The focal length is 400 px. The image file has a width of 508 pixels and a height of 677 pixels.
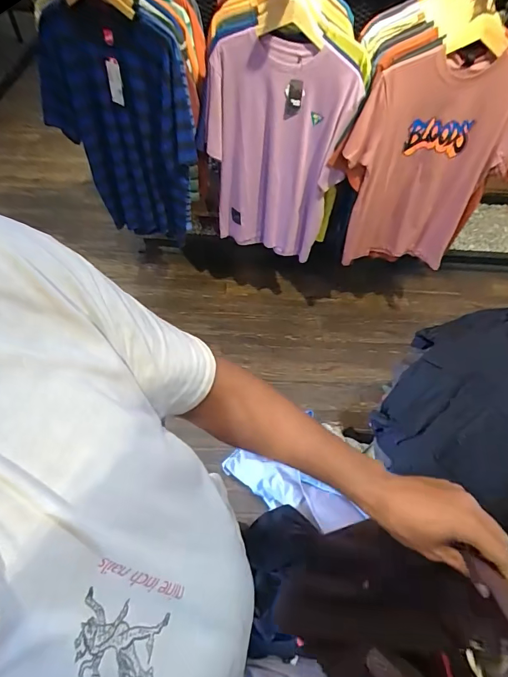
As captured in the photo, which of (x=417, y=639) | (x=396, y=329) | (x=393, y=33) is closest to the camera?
(x=417, y=639)

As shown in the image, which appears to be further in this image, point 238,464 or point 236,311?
point 236,311

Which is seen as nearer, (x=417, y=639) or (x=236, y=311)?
(x=417, y=639)

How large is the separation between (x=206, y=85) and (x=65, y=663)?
1452mm

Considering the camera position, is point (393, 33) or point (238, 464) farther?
point (238, 464)

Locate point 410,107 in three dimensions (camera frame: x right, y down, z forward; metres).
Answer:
(0.425, -0.626, 1.073)

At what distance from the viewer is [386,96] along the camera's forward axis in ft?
3.440

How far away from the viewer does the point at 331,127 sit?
1178mm

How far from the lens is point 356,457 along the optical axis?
43.8 centimetres

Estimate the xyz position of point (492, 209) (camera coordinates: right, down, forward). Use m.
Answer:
(1.302, -0.703, 2.158)

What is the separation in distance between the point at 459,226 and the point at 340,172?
1.591ft

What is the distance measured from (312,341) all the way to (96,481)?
1584 millimetres

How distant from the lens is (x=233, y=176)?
149.8 centimetres

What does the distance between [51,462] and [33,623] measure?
84 mm

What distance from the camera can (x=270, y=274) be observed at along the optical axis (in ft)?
6.516

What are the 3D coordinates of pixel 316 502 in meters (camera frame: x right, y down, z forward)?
(0.196, 0.517, 1.262)

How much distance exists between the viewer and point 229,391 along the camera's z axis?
477 mm

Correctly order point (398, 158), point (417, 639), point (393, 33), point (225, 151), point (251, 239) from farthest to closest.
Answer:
point (251, 239) > point (225, 151) > point (398, 158) > point (393, 33) > point (417, 639)

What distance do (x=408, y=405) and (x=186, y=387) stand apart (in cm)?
81.0

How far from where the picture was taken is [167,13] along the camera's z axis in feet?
4.146

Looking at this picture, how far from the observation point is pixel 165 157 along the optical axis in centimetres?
146.2

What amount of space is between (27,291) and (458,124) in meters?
1.250

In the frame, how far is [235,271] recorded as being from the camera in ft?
6.591
